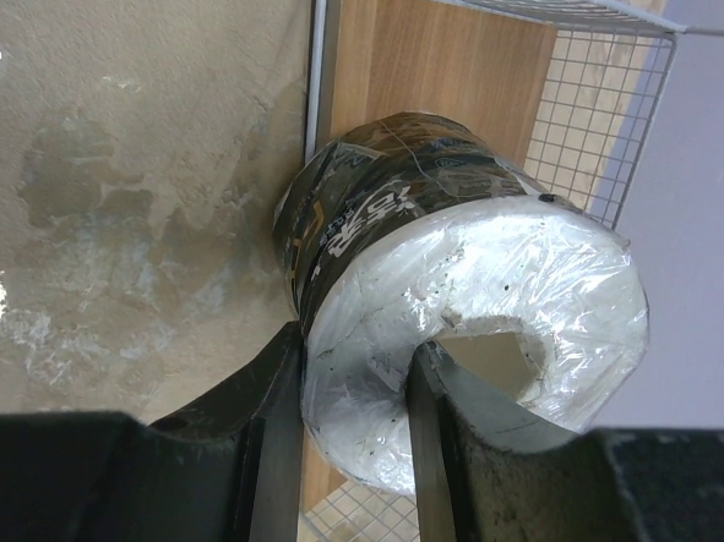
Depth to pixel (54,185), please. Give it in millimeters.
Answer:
It's about 143mm away.
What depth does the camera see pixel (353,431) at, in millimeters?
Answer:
Pixel (353,431) sits about 127mm away.
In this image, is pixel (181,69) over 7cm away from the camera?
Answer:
yep
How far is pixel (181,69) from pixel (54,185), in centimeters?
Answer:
That's roughly 5.4cm.
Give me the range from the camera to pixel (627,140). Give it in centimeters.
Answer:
About 51.5cm.
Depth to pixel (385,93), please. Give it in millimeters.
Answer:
About 210mm from the camera.
